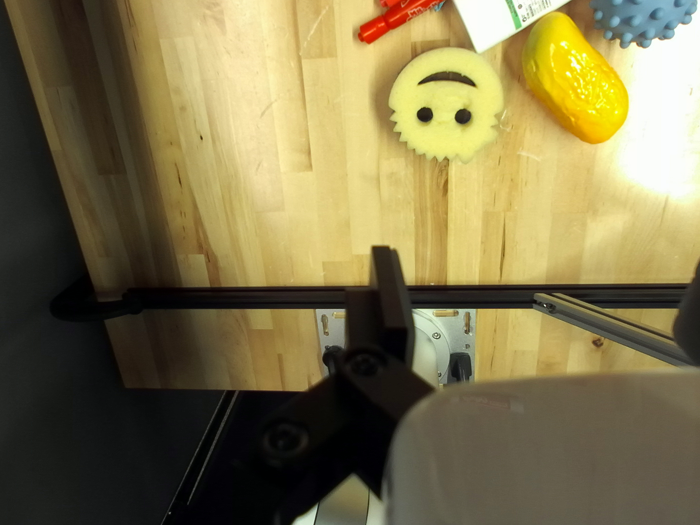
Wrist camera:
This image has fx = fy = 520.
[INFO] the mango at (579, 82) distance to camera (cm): 43.6
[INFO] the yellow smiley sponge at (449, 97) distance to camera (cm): 46.7
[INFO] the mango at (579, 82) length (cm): 11.4
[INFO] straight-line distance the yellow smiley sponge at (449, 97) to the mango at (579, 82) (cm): 10.7
